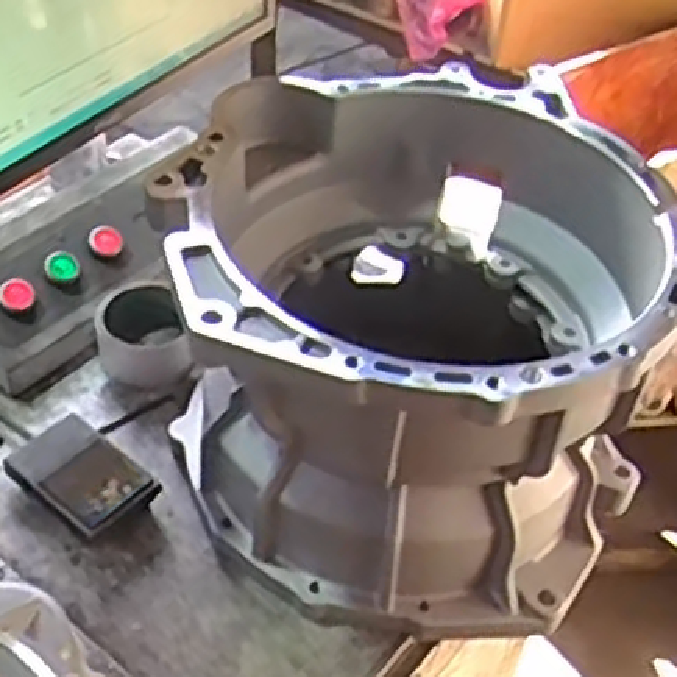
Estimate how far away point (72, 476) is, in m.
0.748
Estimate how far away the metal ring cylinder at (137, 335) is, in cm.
86.8
